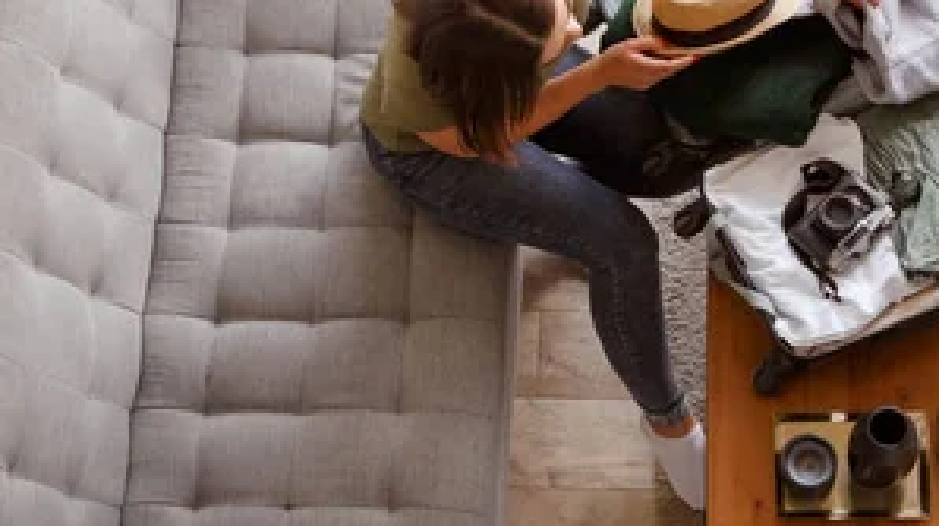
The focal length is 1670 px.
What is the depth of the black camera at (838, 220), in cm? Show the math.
Edges: (859, 178), (798, 260)
True size ≈ 13.8 cm
Size in the image = √((859 - 798)² + (260 - 178)²) = 102 px
Distance from the camera = focal length · true size / size in the image = 1670 · 13.8 / 102 = 225.9 cm
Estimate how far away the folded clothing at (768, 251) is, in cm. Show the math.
Edges: (769, 148), (834, 343)
True size ≈ 28.0 cm
Size in the image = √((834 - 769)² + (343 - 148)²) = 206 px
Distance from the camera = focal length · true size / size in the image = 1670 · 28.0 / 206 = 227.0 cm
